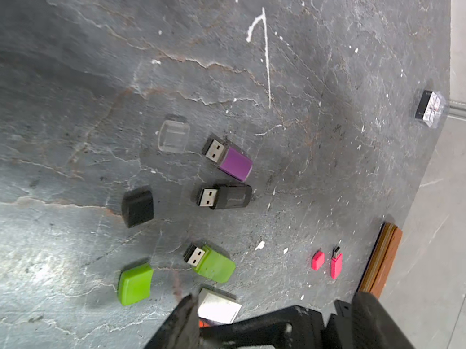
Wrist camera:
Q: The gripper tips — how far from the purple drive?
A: about 12.9 centimeters
